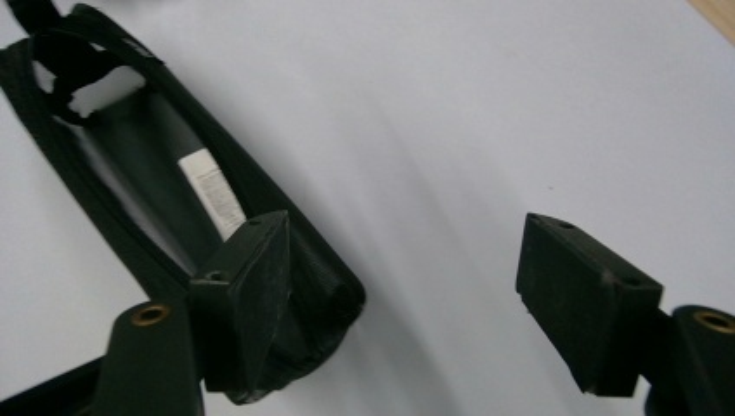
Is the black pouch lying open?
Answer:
Yes, the pouch is open and you can see inside it.
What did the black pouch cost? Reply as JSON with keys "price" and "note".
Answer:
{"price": null, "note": "can't tell the price from the photo"}
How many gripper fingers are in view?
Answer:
There are two gripper fingers in view.
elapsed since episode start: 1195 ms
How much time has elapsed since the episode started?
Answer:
1195 ms
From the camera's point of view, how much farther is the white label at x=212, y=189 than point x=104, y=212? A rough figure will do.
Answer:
69 mm.
